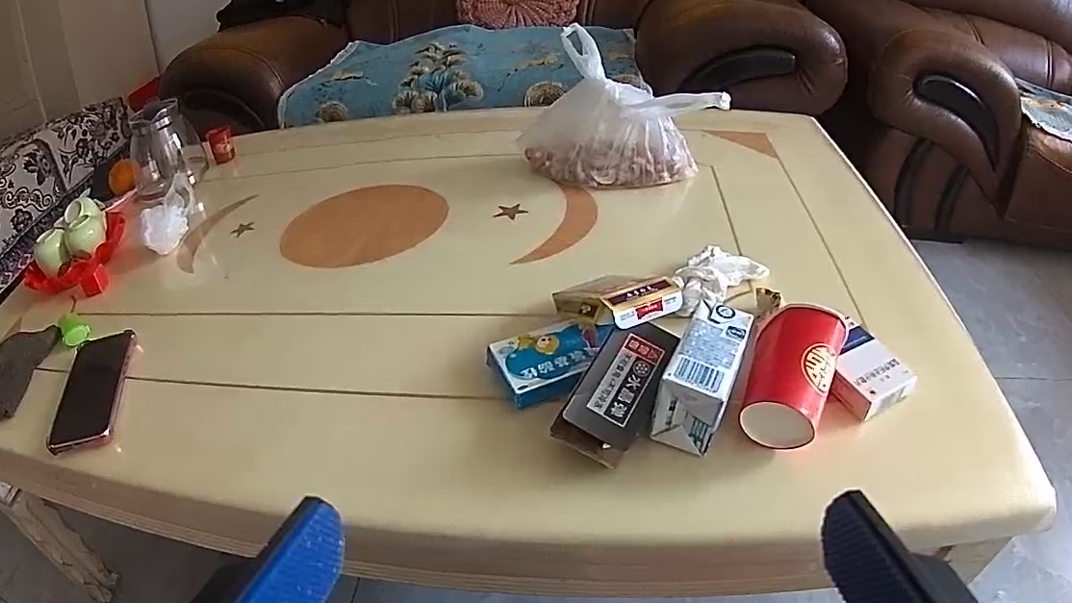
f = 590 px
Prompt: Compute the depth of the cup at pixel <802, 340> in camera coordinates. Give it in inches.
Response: It's 15.0 inches away.

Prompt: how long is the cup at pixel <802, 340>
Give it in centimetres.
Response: Estimated 10.3 centimetres.

